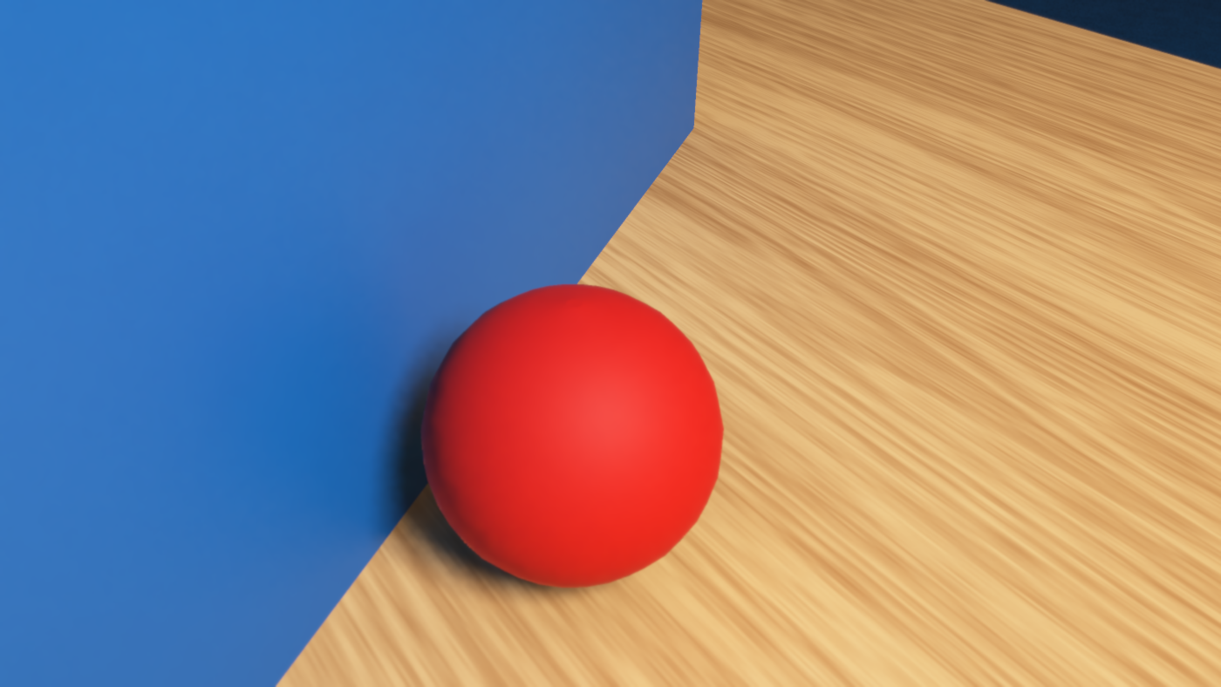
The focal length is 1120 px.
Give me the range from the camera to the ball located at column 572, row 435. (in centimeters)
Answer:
Close to 16.0 cm.
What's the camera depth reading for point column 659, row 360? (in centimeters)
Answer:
Estimated at 16.8 cm.
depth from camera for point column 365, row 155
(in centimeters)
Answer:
Its depth is about 16.6 cm.
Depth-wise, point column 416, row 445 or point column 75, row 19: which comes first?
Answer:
Point column 75, row 19, by the look of it.
